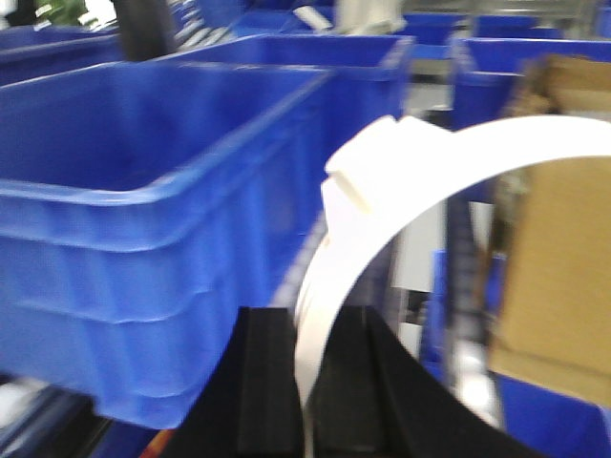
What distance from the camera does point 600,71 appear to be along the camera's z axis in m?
0.478

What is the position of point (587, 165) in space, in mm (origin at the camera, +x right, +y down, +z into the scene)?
(162, -27, 269)

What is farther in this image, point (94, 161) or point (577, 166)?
point (94, 161)

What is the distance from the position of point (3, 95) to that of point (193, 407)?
53.3 cm

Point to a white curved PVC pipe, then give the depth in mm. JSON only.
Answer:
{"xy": [382, 199], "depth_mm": 111}

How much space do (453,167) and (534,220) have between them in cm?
21.1

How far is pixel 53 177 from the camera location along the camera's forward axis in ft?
1.852

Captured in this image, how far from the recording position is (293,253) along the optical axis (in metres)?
0.497

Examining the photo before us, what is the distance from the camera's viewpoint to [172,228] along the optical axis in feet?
0.854

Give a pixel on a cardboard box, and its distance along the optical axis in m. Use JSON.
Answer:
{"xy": [554, 248], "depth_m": 0.296}

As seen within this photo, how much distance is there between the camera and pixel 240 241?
0.345 m

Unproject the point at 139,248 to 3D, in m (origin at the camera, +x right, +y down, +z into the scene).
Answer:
(-0.086, 0.019, 0.248)

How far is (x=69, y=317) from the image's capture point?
28.1 cm

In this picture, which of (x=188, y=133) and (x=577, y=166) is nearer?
(x=577, y=166)

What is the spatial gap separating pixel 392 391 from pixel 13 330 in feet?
1.016

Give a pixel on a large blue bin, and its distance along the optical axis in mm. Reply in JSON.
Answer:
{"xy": [144, 190], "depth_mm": 247}

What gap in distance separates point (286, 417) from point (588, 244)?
0.909ft

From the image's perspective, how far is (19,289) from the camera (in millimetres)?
284

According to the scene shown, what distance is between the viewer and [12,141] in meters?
0.507

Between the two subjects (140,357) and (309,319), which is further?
(140,357)
